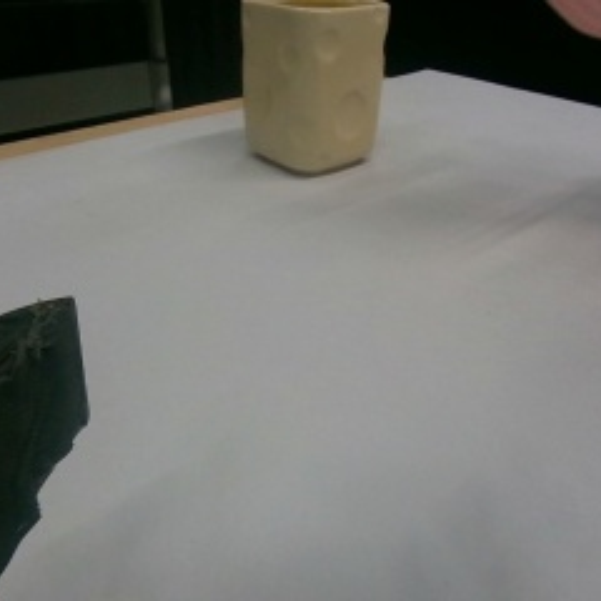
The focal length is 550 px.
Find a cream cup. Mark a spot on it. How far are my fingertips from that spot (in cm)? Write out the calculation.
Where the fingertips would meet: pixel (346, 337), depth ≈ 11.4 cm
Cream cup: pixel (314, 78), depth ≈ 35.2 cm
Forward = object depth - fingertip depth = 35.2 - 11.4 = 23.8 cm
Right of the fingertips ≈ -0.1 cm
Down from the fingertips ≈ -15.2 cm
Total distance = √(forward² + right² + down²) = √(23.8² + (-0.1)² + (-15.2)²) = 28.2 cm
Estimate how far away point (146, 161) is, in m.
0.415
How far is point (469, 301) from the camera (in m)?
0.269
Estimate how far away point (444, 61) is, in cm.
130.4
